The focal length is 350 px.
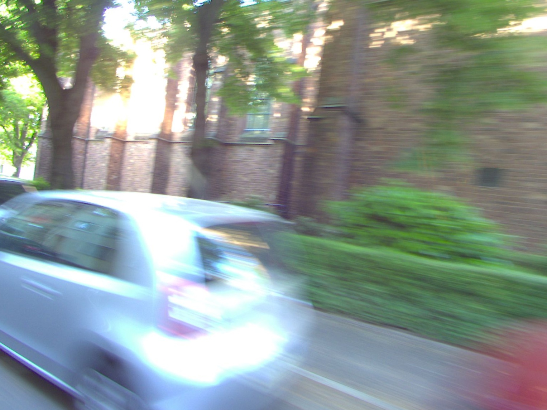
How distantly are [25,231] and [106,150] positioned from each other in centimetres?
2608

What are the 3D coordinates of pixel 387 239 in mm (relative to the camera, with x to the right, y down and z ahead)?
(1757, 505, 5511)

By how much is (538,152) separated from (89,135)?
30057 millimetres

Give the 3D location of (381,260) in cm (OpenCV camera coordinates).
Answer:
(148, 74, 490)

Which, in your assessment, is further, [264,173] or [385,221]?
[264,173]

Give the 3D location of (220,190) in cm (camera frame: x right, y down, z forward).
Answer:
(-336, -90, 2213)

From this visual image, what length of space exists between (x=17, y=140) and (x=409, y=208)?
166 feet

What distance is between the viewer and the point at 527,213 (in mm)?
10511

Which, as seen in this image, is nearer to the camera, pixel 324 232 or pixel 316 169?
pixel 324 232

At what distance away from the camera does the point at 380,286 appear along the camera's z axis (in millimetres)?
4911

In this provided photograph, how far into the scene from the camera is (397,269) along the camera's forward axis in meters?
4.78

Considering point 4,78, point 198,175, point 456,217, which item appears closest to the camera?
point 456,217

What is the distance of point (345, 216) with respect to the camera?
612cm

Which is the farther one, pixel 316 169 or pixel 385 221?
pixel 316 169

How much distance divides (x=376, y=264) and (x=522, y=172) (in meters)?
8.17

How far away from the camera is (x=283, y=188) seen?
761 inches

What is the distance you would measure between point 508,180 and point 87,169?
1147 inches

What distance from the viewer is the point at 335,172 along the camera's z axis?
12222mm

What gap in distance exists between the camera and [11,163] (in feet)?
145

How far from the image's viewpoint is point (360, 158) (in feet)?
42.5

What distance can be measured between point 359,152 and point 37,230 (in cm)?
1164

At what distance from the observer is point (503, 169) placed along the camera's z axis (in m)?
10.8

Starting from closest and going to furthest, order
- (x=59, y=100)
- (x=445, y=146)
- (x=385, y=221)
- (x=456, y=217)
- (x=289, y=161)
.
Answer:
(x=456, y=217)
(x=385, y=221)
(x=445, y=146)
(x=59, y=100)
(x=289, y=161)
